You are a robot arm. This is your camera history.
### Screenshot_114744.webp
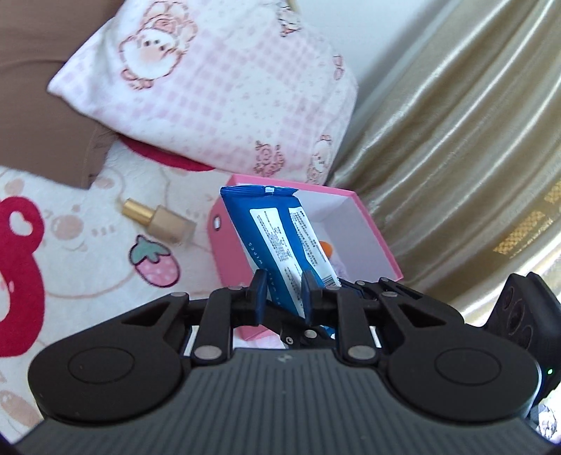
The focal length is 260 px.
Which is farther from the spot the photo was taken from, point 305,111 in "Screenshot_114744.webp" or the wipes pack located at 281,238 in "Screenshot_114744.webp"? point 305,111 in "Screenshot_114744.webp"
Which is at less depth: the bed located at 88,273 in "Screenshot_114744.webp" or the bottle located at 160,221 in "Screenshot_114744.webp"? the bed
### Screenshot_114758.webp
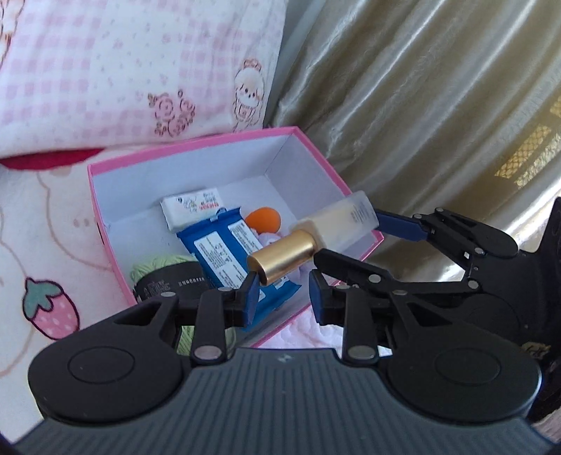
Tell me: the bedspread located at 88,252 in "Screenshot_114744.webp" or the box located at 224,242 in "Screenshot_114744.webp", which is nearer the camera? the bedspread
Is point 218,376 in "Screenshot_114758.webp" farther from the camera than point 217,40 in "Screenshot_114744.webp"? no
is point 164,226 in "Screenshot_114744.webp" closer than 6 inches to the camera no
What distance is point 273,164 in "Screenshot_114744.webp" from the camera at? 21.3 inches
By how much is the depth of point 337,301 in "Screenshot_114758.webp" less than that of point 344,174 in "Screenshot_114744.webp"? 28.9 inches
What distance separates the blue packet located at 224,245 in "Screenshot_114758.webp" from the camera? 11.0 inches
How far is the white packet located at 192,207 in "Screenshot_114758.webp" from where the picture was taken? 12.5 inches
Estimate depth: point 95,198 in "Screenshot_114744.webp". 12.0 inches
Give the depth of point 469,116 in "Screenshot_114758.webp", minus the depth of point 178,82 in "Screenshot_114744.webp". 4.4 inches
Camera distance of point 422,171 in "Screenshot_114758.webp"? 22.3 inches
